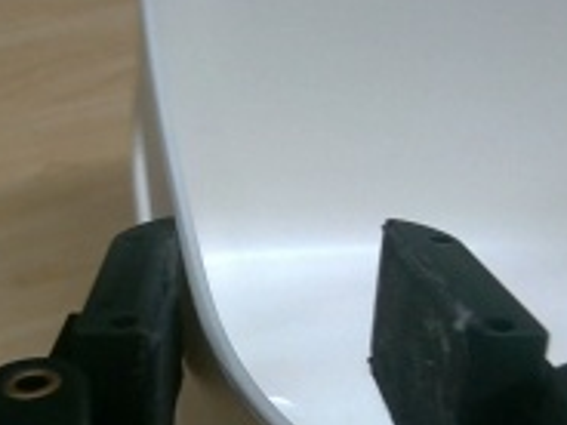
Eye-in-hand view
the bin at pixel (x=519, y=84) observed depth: 0.266 meters
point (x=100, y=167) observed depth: 0.312 meters
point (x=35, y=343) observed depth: 0.239 meters
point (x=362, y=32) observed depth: 0.241 meters
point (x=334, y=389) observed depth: 0.236 meters
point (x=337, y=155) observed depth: 0.265 meters
